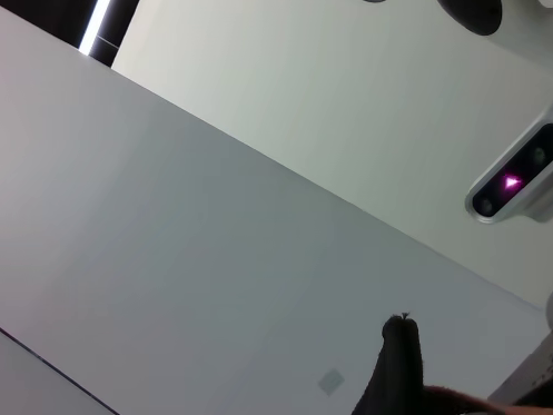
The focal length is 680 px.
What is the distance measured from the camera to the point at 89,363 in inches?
36.11

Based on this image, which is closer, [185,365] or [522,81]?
[185,365]

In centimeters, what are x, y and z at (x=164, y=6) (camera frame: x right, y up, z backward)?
(-52.4, 94.1, -314.0)

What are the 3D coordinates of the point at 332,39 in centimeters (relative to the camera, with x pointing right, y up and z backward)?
(23.1, 70.3, -283.6)

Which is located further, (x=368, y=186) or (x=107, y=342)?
(x=368, y=186)

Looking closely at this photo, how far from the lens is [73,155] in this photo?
947 mm

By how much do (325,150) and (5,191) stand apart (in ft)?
6.429

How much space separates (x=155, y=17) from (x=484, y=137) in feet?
5.216

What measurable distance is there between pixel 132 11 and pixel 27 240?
118.71 inches

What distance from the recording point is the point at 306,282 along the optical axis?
856mm

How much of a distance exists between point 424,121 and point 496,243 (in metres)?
0.541

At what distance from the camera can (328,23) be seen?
2.842 meters

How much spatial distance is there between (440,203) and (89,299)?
77.46 inches

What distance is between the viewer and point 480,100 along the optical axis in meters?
2.643

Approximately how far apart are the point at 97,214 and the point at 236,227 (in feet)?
0.664

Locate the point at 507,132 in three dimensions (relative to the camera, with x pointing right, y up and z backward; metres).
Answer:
(0.871, 0.283, -2.611)

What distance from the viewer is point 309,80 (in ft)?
9.389

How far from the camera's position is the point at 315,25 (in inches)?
112.75

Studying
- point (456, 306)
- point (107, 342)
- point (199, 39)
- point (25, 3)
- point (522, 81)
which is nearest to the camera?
point (456, 306)

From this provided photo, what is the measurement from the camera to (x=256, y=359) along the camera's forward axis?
863mm

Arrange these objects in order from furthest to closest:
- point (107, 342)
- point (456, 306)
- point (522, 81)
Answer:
point (522, 81) → point (107, 342) → point (456, 306)

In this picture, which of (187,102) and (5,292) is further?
(187,102)

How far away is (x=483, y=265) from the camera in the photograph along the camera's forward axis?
2613mm
